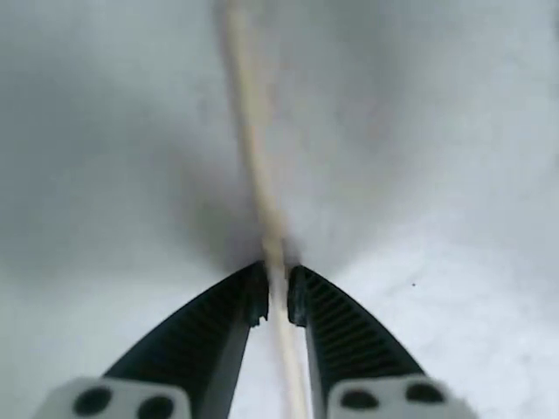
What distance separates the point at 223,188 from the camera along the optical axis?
0.455ft

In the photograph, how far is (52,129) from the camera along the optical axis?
12.8cm

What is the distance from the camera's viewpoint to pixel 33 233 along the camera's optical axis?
0.139 m

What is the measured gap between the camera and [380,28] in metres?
0.123

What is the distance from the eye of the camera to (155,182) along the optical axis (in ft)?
0.447

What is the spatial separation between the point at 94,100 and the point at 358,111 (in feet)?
0.280

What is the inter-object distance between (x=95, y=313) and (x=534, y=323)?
176mm

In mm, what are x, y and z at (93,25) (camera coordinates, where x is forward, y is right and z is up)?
(117, -58, 54)

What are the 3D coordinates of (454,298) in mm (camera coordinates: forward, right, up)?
(157, 66, -36)

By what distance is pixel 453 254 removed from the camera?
0.495 ft

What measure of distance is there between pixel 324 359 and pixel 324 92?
82mm

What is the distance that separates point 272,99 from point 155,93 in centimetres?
3.7

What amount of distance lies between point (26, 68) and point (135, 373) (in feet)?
0.321

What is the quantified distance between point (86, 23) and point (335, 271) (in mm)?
116

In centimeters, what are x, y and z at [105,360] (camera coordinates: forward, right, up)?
(15.9, -7.4, -6.1)

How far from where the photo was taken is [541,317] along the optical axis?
16.2cm

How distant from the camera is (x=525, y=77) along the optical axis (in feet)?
0.426

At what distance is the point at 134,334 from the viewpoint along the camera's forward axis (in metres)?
0.156
